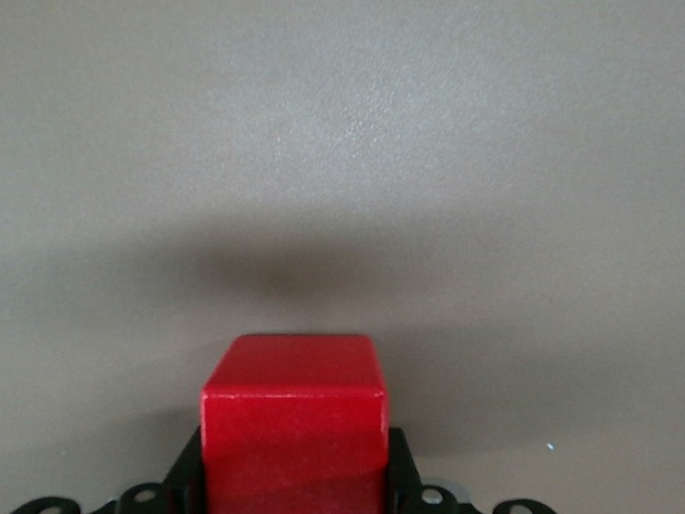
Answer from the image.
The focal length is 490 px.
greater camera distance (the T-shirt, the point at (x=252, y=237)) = not in frame
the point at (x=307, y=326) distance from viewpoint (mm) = 160
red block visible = 1
